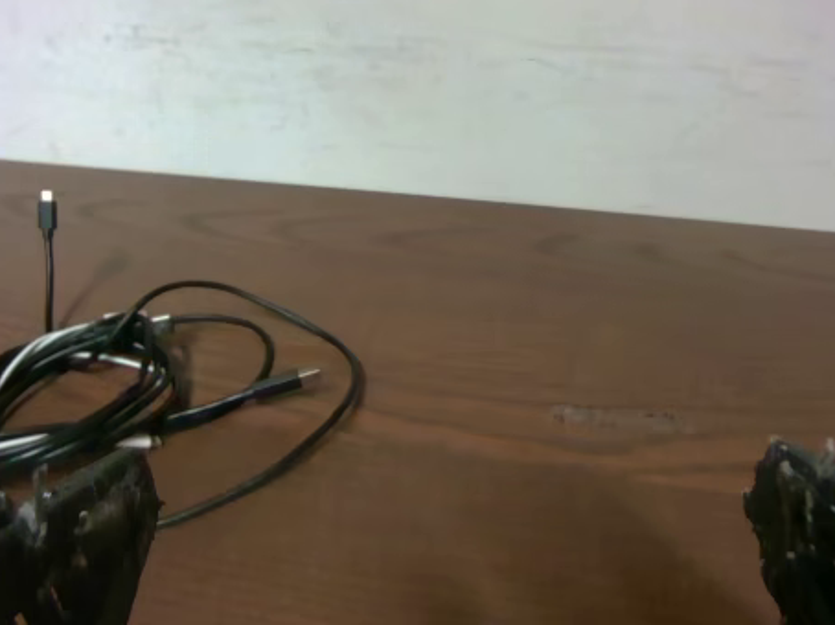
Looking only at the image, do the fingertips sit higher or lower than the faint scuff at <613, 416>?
lower
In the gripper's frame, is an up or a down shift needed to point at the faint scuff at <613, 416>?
down
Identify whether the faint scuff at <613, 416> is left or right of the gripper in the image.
right
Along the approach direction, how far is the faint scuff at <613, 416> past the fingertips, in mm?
about 218 mm
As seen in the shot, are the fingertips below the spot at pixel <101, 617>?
no
